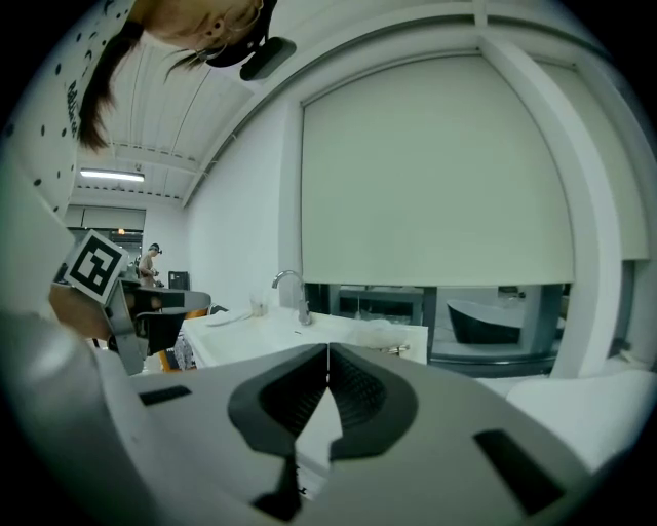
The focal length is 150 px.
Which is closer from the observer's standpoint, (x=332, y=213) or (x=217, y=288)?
(x=332, y=213)

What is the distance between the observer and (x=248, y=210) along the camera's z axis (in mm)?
1170

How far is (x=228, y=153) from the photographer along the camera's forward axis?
159.0 cm

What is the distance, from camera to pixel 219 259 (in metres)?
1.53

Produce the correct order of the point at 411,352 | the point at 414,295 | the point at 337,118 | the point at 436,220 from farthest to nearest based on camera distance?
the point at 414,295 → the point at 337,118 → the point at 436,220 → the point at 411,352

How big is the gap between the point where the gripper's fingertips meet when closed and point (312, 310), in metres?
1.14

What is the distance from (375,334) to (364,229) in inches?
21.87

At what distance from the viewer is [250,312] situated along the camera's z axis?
905mm

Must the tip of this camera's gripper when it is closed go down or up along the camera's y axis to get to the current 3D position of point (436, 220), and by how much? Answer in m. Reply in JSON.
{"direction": "up", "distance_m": 0.256}

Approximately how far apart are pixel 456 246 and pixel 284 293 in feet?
3.30

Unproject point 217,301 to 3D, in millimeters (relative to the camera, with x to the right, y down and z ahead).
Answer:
(-1350, 469, 1602)

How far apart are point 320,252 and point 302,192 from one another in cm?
47.9

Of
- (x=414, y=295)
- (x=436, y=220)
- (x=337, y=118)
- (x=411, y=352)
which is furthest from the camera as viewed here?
(x=414, y=295)

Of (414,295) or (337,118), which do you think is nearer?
(337,118)

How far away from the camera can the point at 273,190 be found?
3.260 ft

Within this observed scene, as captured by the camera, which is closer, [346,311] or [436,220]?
[436,220]

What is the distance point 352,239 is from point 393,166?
47.1 centimetres

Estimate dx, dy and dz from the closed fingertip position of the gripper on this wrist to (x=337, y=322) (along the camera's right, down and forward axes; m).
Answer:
(0.044, 0.228, 0.597)

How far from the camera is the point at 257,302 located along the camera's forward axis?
901 millimetres

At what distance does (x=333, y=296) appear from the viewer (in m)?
1.44

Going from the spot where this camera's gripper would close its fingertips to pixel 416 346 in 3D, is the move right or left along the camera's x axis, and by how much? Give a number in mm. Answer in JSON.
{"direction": "right", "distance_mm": 300}

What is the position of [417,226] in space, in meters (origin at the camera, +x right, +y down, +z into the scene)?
(0.433, -0.178, 0.694)

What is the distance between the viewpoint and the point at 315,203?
3.324 feet

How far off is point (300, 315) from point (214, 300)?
1.66 m

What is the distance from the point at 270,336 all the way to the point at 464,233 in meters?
1.04

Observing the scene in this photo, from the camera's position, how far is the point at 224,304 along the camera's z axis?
1.47 m

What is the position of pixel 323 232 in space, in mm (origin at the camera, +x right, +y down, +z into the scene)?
(-35, -192, 982)
